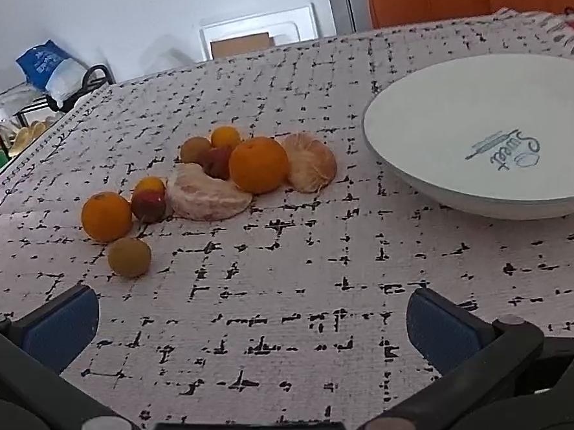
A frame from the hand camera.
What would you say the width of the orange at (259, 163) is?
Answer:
~1.7 inches
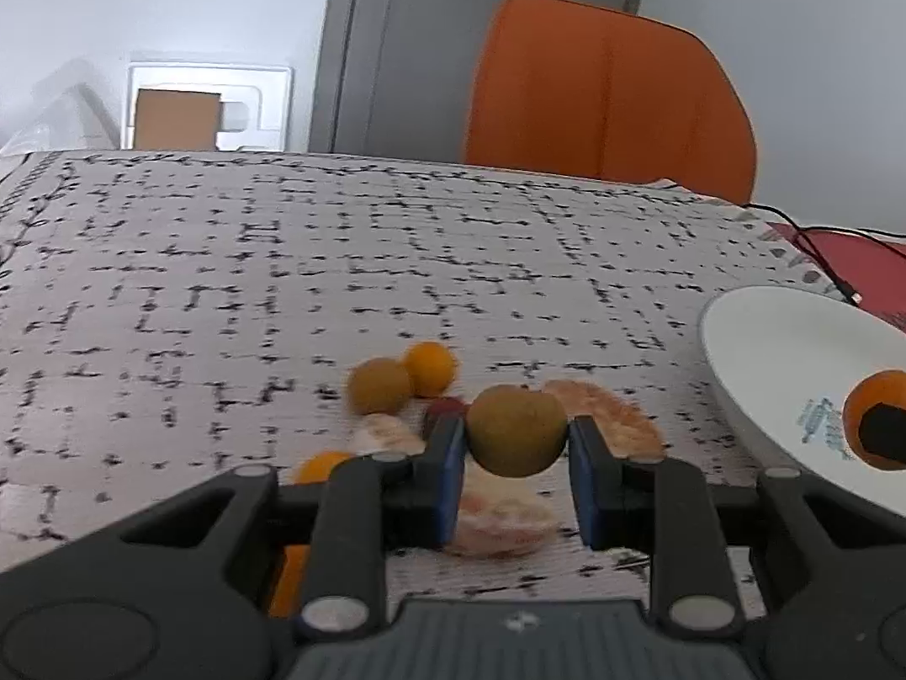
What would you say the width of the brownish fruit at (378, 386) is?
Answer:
~1.1 inches
